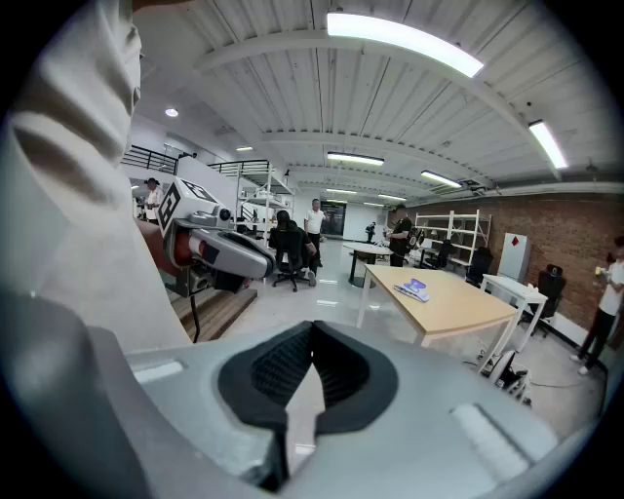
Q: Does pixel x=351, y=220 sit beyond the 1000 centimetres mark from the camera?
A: No
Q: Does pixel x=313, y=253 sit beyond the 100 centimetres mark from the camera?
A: Yes
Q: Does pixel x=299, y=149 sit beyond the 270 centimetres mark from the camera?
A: Yes
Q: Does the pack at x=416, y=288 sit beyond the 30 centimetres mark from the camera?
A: Yes
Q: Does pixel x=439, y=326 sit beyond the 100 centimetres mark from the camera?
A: No
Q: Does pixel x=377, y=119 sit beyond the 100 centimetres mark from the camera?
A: Yes
